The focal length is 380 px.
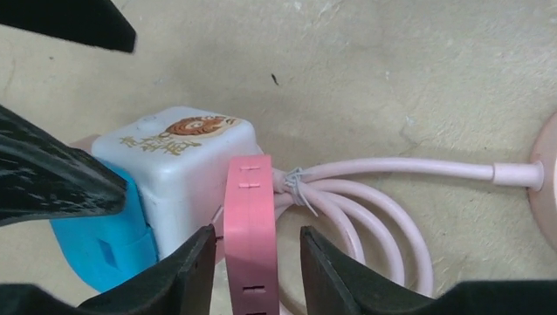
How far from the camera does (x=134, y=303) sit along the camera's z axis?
0.069 m

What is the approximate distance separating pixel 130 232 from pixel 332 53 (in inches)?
5.54

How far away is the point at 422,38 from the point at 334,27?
4.6 cm

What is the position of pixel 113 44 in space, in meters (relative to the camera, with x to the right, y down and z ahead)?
(-0.078, -0.054, 0.176)

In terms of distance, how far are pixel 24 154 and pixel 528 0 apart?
0.221 metres

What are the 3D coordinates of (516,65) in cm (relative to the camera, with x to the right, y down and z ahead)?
(11.5, -4.4, 18.7)

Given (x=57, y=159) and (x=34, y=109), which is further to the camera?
(x=34, y=109)

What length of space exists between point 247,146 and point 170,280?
88mm

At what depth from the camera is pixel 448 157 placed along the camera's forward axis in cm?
19.4

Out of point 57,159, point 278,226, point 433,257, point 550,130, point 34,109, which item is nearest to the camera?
point 57,159

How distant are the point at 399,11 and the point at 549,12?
0.068 metres

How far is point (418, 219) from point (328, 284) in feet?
0.414

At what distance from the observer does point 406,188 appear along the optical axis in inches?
7.84

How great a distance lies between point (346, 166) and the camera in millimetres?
196

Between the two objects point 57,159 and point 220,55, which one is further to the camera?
point 220,55

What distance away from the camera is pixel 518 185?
0.563ft

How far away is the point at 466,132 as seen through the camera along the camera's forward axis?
19.2cm

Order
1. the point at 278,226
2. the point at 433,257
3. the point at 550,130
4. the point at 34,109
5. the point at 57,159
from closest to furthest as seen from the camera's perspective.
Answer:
1. the point at 57,159
2. the point at 550,130
3. the point at 433,257
4. the point at 278,226
5. the point at 34,109

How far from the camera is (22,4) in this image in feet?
0.500

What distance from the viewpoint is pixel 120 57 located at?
25.2cm

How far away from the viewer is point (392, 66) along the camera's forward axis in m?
0.203

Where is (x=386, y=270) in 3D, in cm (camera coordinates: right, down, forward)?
(5.5, 5.8, 19.7)

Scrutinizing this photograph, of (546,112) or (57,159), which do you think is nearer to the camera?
(57,159)
